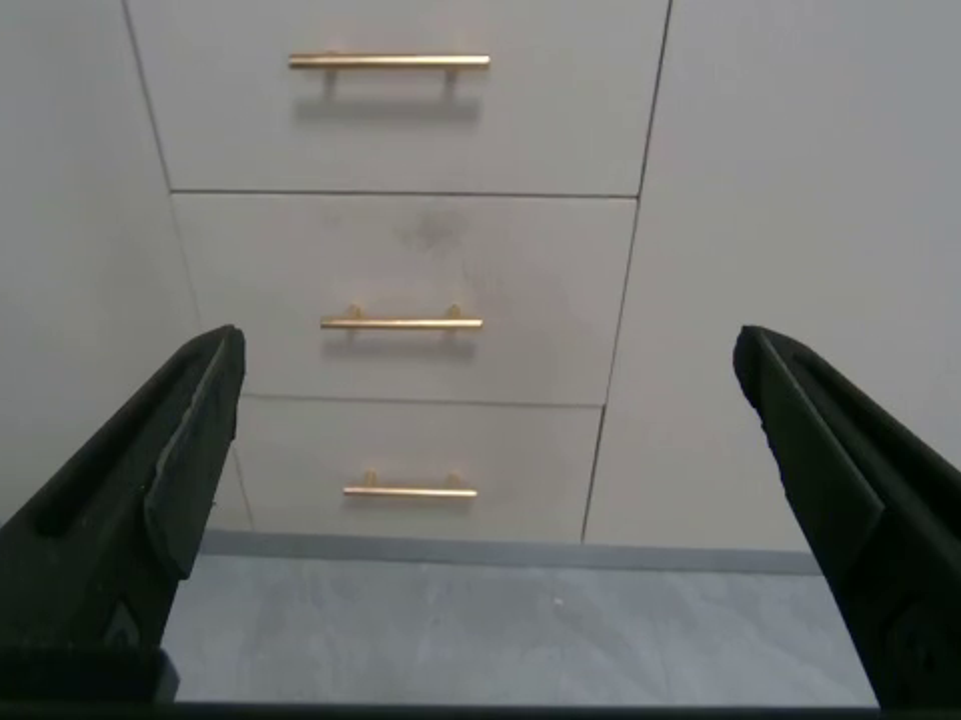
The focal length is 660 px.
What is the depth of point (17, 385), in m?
0.69
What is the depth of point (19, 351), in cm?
66.2
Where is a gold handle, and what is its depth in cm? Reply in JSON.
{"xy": [353, 321], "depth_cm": 59.6}
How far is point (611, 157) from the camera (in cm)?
50.7
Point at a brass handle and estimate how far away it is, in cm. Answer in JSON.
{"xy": [303, 61], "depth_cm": 47.1}
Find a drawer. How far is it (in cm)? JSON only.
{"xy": [531, 127], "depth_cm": 49.7}
